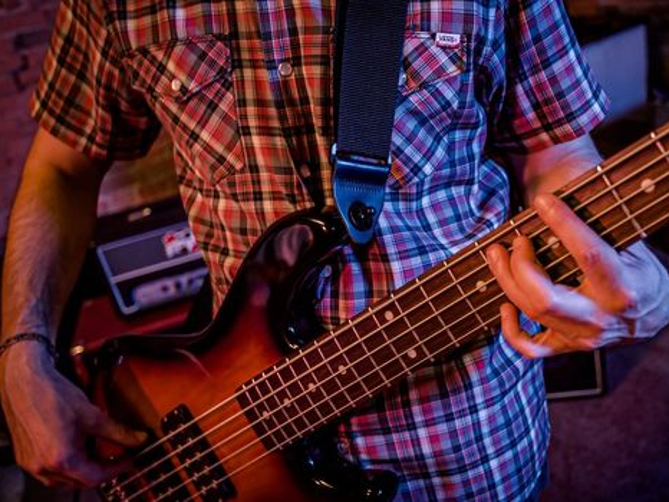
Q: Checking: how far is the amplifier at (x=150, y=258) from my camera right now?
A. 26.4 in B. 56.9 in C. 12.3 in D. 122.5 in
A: B
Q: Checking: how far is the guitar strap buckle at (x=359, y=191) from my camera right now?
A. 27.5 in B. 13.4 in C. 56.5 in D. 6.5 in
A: A
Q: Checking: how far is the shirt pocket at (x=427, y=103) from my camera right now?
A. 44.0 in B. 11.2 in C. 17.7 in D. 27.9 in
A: D
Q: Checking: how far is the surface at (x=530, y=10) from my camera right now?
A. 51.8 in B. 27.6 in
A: B
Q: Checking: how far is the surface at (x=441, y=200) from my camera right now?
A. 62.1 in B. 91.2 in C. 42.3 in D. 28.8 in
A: D
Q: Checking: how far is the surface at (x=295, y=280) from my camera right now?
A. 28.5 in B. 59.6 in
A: A
